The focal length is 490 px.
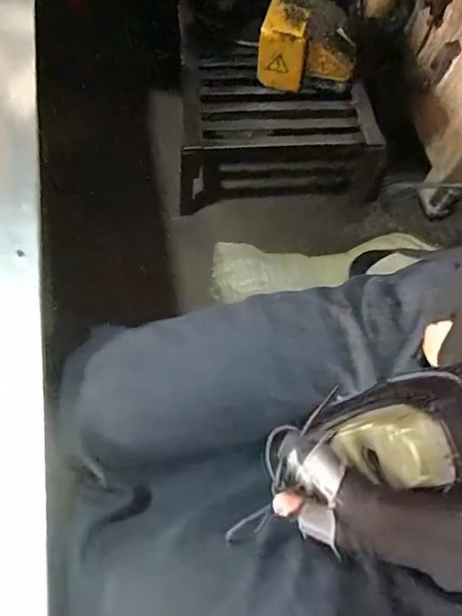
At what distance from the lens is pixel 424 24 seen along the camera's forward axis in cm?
115.9

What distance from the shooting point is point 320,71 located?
3.655 feet

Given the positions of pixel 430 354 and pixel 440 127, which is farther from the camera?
pixel 440 127

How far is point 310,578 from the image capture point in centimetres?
36.8

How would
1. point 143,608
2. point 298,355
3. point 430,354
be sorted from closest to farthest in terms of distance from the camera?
1. point 143,608
2. point 430,354
3. point 298,355

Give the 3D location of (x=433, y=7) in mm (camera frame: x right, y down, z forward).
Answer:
(474, -710, 1120)

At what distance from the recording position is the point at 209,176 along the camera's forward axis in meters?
1.228

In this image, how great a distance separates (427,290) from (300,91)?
842mm

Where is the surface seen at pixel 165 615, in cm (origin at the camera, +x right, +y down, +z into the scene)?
(-4.4, 19.8, 34.3)

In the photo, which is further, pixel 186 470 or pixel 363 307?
pixel 363 307

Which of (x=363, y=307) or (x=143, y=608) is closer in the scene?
(x=143, y=608)

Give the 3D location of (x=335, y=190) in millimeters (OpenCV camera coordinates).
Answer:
(281, -326, 1335)

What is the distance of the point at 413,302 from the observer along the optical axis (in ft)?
1.505

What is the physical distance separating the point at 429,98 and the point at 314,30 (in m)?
0.367

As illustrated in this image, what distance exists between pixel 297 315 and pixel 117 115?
858 millimetres

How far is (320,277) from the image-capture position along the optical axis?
25.36 inches

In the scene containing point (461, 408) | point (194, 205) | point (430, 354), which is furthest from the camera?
point (194, 205)

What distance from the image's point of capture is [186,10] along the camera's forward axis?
3.717 feet

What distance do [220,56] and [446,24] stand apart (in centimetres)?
53.2

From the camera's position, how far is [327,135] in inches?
44.09

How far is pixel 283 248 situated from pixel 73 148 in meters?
0.611

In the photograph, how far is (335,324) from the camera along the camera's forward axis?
1.462 feet

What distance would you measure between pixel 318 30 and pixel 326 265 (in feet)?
2.344
